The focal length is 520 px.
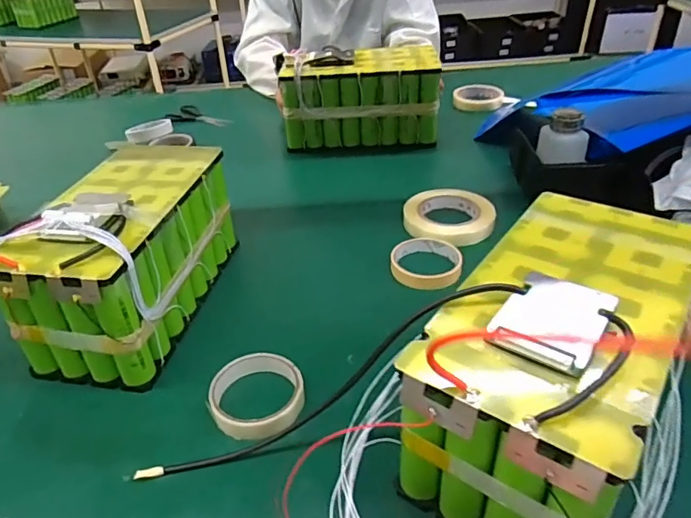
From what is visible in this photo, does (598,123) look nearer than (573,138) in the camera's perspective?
No

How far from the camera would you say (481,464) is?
33.9cm

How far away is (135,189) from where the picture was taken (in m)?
0.561

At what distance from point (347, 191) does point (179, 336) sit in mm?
513

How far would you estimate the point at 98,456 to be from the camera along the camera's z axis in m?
0.441

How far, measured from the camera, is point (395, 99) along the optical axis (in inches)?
34.35

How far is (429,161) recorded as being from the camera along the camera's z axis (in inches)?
37.33

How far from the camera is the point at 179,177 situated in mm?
577

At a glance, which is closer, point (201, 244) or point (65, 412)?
point (65, 412)

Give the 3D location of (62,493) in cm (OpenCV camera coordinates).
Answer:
(-23.5, 19.4, 41.6)

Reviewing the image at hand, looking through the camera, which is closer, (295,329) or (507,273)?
(507,273)

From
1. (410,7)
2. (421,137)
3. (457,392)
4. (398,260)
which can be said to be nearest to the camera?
(457,392)

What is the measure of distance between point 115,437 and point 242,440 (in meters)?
0.114

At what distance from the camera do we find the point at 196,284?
0.598 m

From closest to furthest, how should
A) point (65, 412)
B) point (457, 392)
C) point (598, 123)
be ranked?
point (457, 392), point (65, 412), point (598, 123)

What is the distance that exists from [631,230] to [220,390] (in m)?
0.385

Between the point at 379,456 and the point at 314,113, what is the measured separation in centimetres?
63.6

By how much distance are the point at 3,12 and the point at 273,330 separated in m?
2.533

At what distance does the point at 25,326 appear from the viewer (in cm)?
47.4

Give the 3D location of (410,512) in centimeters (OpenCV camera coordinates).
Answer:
(4.9, 19.4, 39.8)

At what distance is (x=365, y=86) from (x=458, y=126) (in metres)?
0.227

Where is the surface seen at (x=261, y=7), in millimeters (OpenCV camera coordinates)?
(-191, -572, 1163)

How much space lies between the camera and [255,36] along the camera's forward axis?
3.924 feet
